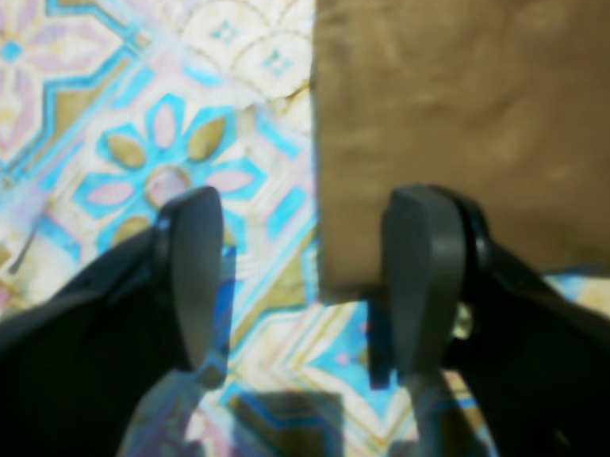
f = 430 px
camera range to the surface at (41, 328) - 6.6 centimeters.
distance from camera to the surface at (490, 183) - 13.4 centimeters.
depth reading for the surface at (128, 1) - 18.1 centimeters.
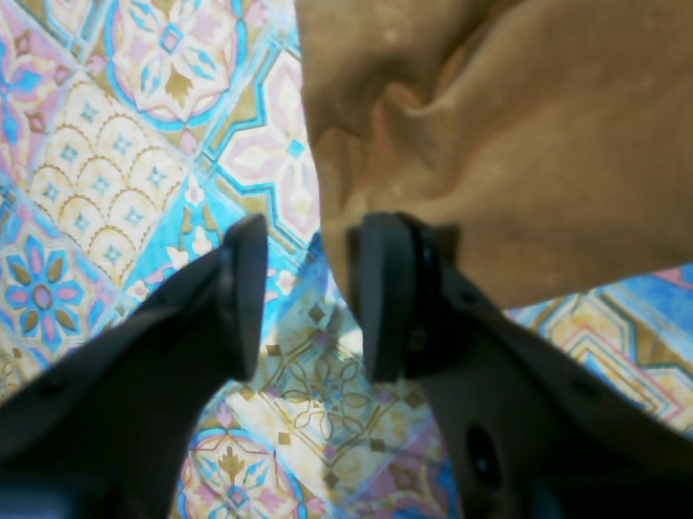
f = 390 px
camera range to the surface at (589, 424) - 5.5 centimeters.
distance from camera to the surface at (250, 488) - 23.2 centimeters.
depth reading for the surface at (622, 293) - 17.3 centimeters.
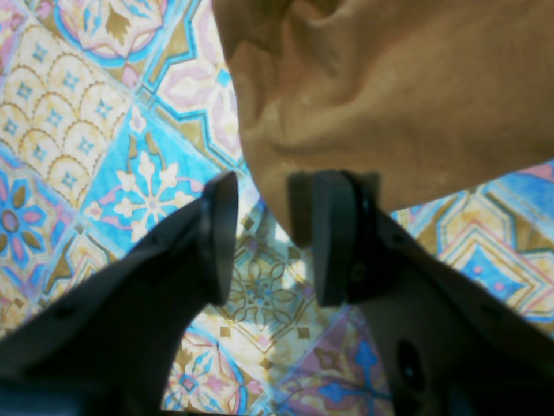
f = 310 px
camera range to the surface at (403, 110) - 14.2 centimeters.
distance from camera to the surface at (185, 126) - 19.3 centimeters.
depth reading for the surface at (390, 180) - 14.7 centimeters.
